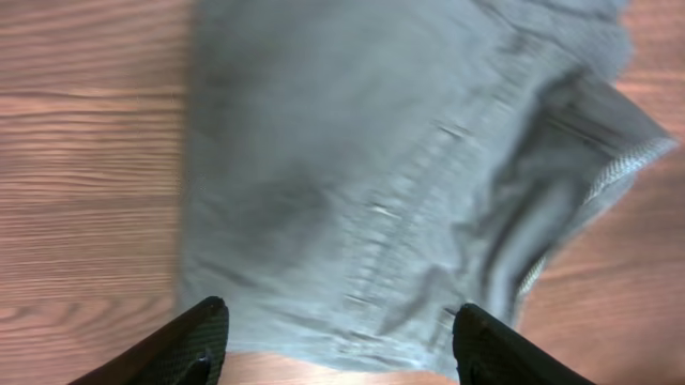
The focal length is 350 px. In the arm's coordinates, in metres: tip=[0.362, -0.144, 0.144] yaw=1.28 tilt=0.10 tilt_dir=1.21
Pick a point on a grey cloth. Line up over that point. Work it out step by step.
Grey cloth: pixel (420, 138)
Going straight down, the gripper lands at: (319, 141)
Error right in the image ≈ 0.069 m
Error up in the image ≈ 0.001 m
Image right, in the arm's axes = (cos(yaw), sin(yaw)) = (cos(1.28), sin(1.28)) = (0.287, 0.958)
Image up, in the arm's axes = (-sin(yaw), cos(yaw)) = (-0.958, 0.287)
Move = error right × image right + error up × image up = 0.069 × (0.287, 0.958) + 0.001 × (-0.958, 0.287) = (0.019, 0.066) m
Target = tip + move = (0.362, -0.144) + (0.019, 0.066) = (0.381, -0.078) m
Length of the move = √(0.019² + 0.066²) = 0.069 m
Lined up already (within 0.02 m)? 0.069 ≥ 0.02, so no
